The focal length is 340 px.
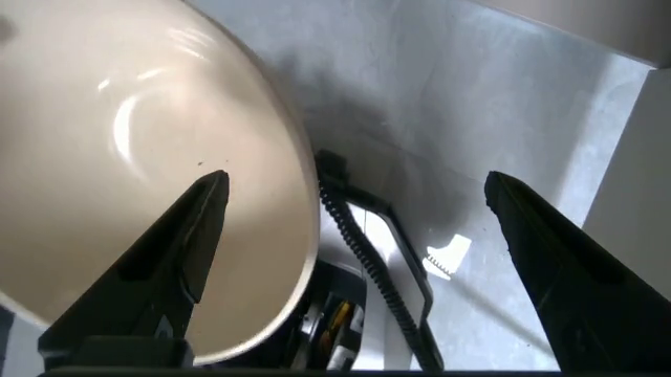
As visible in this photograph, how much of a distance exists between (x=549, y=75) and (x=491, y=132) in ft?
0.400

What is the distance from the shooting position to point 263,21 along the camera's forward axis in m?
0.625

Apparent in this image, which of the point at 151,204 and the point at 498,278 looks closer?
the point at 151,204

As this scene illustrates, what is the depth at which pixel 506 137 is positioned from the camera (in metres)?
0.582

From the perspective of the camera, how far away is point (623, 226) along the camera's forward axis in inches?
15.51

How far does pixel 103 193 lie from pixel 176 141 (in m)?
0.043

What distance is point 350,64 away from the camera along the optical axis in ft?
2.006

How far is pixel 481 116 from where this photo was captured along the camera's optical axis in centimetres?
58.3

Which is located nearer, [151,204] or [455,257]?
[151,204]

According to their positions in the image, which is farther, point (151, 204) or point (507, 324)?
point (507, 324)

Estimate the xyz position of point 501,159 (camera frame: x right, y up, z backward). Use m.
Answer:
(0.290, 0.048, -0.593)

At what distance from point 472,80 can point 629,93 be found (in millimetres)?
235

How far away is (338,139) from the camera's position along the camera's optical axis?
2.144ft

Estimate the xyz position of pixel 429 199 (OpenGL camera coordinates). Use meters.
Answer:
(0.177, -0.023, -0.640)

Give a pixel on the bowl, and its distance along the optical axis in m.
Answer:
(125, 147), 0.157 m

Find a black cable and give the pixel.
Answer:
(366,246)

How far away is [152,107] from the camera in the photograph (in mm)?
151

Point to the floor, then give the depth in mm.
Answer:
(493,94), 572 mm

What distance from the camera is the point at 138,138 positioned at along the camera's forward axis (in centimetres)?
15.7

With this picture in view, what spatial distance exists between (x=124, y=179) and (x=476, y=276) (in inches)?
25.57
